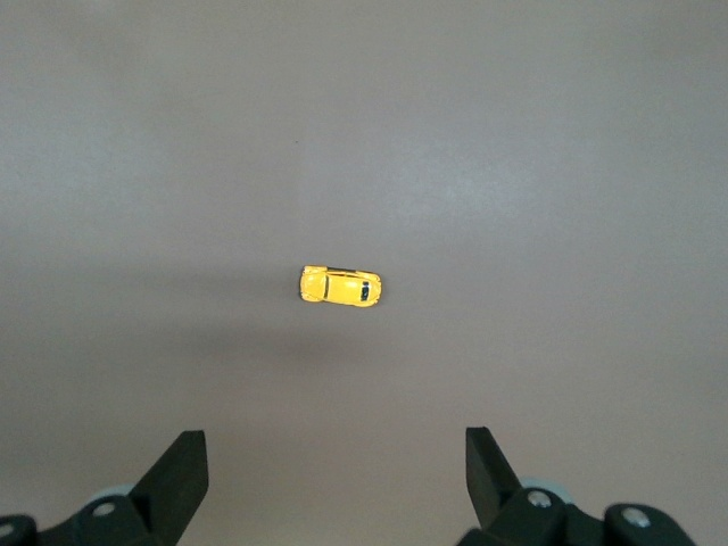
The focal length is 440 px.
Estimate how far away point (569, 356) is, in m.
0.597
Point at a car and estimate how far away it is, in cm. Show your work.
Location: (347, 287)
Opposite edges: (301, 282), (381, 290)
Size in pixels = √((381 − 301)² + (290 − 282)²) = 80 px
Physical size ≈ 10.3 cm
Distance = focal length × physical size / size in pixels = 440 × 10.3 / 80 = 56.6 cm
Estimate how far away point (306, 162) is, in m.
0.577
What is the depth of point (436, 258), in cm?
58.7
